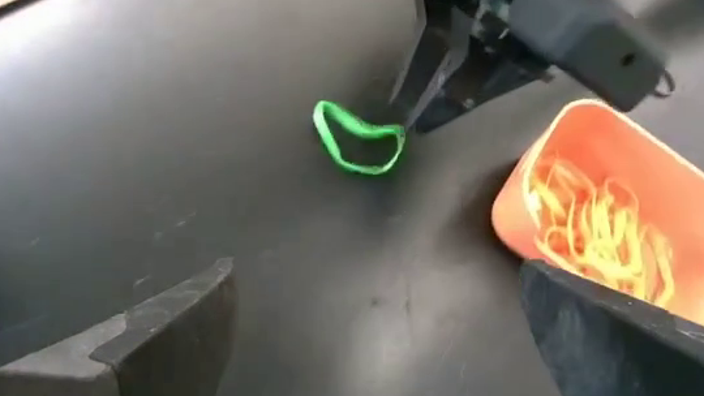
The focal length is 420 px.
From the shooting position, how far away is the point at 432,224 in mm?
280

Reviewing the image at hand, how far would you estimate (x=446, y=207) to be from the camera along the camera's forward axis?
0.286 metres

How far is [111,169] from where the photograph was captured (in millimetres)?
253

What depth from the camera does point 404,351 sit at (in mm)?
250

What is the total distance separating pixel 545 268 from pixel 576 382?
2.5cm

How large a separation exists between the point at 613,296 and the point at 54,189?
0.279m

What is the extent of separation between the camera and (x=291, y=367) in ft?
0.771

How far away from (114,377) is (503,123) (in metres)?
0.312

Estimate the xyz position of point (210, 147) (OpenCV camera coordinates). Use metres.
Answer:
(-0.091, -0.032, 0.269)

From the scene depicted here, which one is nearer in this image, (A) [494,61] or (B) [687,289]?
(A) [494,61]

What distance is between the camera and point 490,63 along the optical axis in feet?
0.703

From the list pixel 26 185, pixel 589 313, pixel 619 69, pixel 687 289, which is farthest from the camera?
pixel 687 289

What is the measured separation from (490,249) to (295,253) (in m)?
0.129

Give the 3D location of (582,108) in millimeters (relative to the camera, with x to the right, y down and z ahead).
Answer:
(148, -57, 273)

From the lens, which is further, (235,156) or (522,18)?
(235,156)

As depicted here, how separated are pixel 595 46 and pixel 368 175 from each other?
16.2 cm

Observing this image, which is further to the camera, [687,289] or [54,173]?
[687,289]

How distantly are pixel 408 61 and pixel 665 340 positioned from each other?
212mm

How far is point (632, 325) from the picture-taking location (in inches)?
2.79

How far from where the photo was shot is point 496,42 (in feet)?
0.672

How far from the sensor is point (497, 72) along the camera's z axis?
0.712 ft

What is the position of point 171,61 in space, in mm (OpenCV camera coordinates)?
(-122, -92, 284)

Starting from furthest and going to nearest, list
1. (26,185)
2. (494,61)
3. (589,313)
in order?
(26,185), (494,61), (589,313)
